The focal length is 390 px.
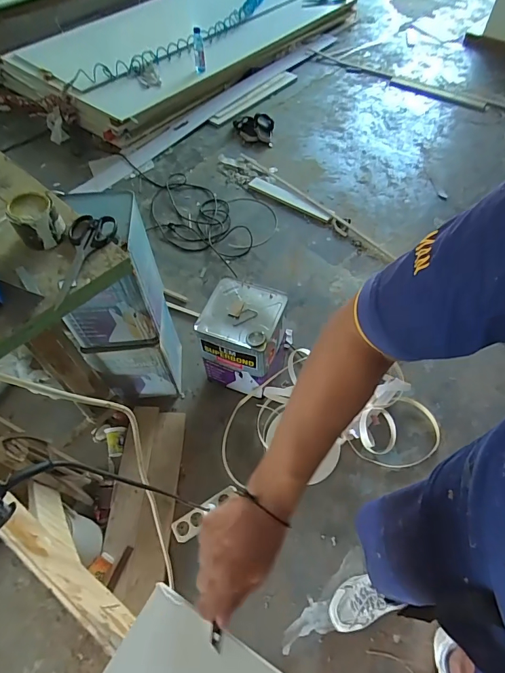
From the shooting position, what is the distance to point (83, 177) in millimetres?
2116

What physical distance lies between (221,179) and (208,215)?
26.9 centimetres

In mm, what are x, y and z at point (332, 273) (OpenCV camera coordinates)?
(360, -280, 1755)

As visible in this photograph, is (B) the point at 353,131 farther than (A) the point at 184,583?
Yes

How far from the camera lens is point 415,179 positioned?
2.110 meters

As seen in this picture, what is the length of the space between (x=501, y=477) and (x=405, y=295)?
0.621ft

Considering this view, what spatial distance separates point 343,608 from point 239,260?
1362 millimetres

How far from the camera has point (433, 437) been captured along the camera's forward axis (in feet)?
4.443

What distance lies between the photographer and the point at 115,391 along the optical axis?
52.26 inches

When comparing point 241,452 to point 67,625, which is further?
point 241,452

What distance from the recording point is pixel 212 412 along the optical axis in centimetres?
142.6

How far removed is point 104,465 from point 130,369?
36.3cm

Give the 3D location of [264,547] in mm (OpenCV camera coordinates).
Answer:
(12, 213, 392)

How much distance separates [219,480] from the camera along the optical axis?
4.243ft

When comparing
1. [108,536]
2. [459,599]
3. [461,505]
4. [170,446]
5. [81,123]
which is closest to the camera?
[459,599]

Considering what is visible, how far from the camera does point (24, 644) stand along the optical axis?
15.75 inches

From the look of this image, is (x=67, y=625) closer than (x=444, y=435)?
Yes

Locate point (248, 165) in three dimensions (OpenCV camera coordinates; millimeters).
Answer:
(-24, -931, 2161)

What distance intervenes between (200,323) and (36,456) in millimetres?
551

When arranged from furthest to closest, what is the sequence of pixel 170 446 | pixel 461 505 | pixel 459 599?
1. pixel 170 446
2. pixel 461 505
3. pixel 459 599

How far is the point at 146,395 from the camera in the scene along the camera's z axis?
4.589 feet

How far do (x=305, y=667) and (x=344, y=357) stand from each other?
1.054 m

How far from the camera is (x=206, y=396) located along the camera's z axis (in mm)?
1459
